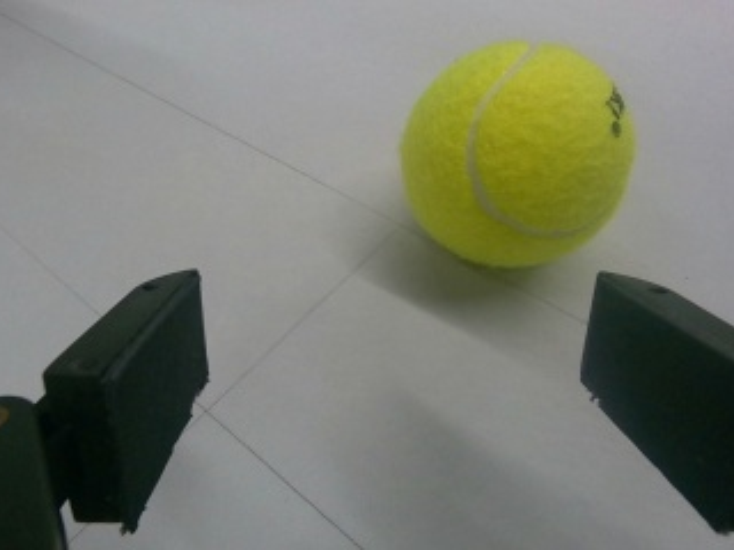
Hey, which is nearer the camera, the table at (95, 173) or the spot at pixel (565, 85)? Between the table at (95, 173) and the spot at pixel (565, 85), the one that comes first in depth is the spot at pixel (565, 85).
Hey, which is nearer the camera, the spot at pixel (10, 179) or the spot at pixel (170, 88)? Between the spot at pixel (10, 179) and the spot at pixel (170, 88), the one that comes first in depth is the spot at pixel (10, 179).
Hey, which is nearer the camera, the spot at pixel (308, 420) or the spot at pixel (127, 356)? Between the spot at pixel (308, 420) and the spot at pixel (127, 356), the one that comes first in depth is the spot at pixel (127, 356).
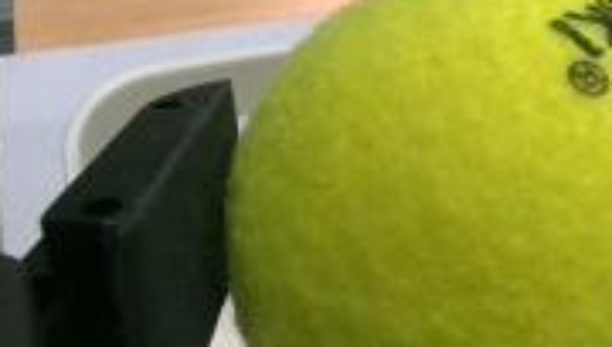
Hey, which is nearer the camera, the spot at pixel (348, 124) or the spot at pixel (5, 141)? Between the spot at pixel (348, 124) and the spot at pixel (5, 141), the one that comes first in depth is the spot at pixel (348, 124).
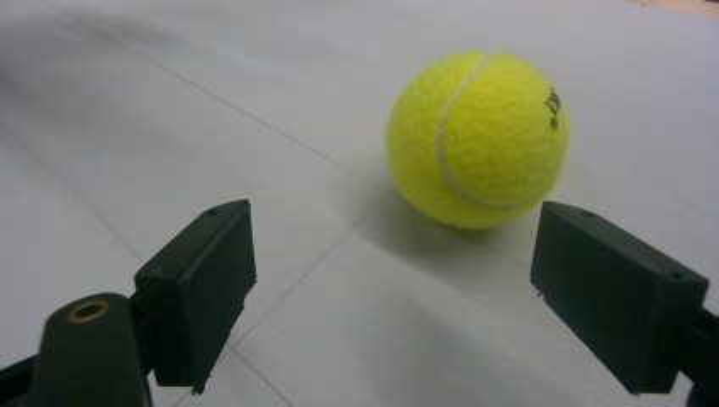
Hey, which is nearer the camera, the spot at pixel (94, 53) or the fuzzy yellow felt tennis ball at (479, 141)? Between the spot at pixel (94, 53) and the fuzzy yellow felt tennis ball at (479, 141), the one that comes first in depth is the fuzzy yellow felt tennis ball at (479, 141).
